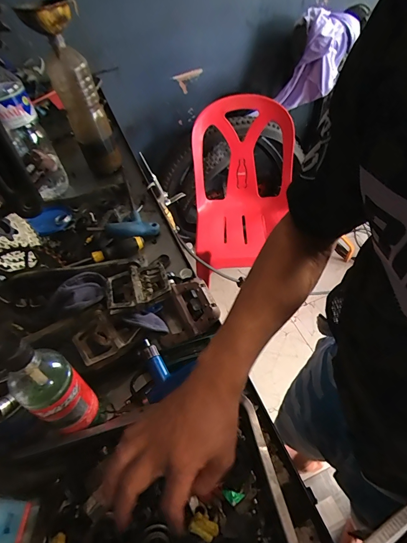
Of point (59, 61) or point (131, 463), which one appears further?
point (59, 61)

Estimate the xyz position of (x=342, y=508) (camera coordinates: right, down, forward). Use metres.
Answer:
(0.443, 0.758, 1.054)

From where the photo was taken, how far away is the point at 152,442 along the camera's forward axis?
327 millimetres

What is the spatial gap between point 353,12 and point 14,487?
1774mm

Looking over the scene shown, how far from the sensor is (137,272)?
554 millimetres

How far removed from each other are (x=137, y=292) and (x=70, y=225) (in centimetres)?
33.6

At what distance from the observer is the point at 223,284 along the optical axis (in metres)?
1.595

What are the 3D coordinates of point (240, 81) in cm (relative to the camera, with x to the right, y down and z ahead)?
(17.2, -88.9, 154.8)

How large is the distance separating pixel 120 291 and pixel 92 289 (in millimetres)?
44

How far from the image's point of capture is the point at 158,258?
0.651 m

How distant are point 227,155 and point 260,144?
297 mm

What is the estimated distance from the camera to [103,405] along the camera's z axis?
0.486 metres

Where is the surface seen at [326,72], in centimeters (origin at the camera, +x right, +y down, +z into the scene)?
(49.8, -80.2, 133.2)

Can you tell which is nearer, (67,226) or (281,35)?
(67,226)

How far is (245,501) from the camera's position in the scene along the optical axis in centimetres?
38.6

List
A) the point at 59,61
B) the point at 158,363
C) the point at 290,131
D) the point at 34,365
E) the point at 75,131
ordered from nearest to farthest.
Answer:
the point at 34,365 → the point at 158,363 → the point at 59,61 → the point at 75,131 → the point at 290,131

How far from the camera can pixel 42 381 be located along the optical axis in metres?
0.376

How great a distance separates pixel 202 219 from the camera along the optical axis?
1354 mm

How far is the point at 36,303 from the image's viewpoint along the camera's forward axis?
593 millimetres

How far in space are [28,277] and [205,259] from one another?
726mm

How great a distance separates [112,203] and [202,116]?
26.15 inches

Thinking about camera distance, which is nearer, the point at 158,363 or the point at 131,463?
the point at 131,463

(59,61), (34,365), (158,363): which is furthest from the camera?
(59,61)
